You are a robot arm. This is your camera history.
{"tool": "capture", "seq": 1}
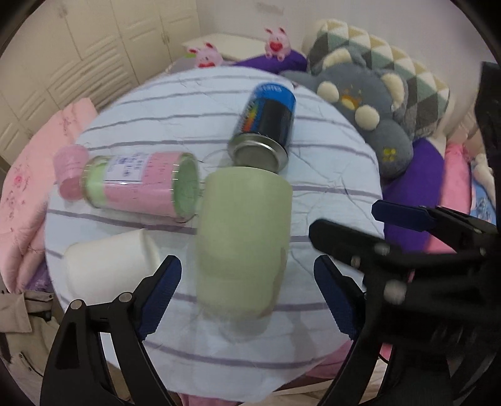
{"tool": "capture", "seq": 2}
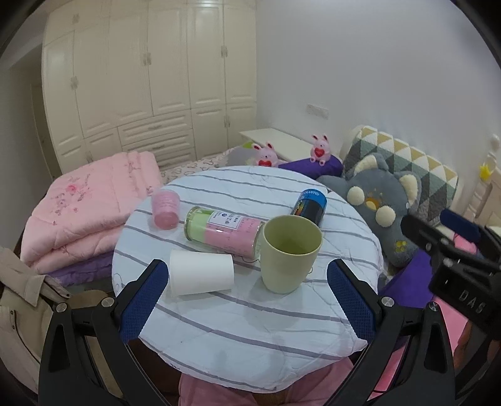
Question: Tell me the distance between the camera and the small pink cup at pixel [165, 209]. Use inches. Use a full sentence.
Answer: The depth at the small pink cup at pixel [165, 209] is 14.3 inches.

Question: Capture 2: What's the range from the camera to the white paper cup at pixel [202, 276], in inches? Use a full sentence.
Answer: From the look of it, the white paper cup at pixel [202, 276] is 9.4 inches from the camera.

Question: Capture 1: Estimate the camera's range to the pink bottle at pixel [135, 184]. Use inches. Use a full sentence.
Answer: Seen from the camera, the pink bottle at pixel [135, 184] lies at a depth of 6.0 inches.

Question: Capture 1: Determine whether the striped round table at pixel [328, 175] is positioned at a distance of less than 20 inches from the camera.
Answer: Yes.

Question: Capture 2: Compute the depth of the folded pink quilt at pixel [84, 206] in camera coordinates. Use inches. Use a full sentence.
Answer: The range from the camera to the folded pink quilt at pixel [84, 206] is 27.7 inches.

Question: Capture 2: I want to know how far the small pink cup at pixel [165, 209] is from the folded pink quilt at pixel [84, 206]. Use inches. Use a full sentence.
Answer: From the small pink cup at pixel [165, 209] to the folded pink quilt at pixel [84, 206] it is 28.2 inches.

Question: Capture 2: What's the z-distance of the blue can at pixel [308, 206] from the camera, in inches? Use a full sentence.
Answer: The photo places the blue can at pixel [308, 206] at a depth of 13.5 inches.

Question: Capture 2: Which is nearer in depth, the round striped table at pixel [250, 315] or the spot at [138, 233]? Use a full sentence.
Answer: For the round striped table at pixel [250, 315] versus the spot at [138, 233], closer to the camera is the round striped table at pixel [250, 315].

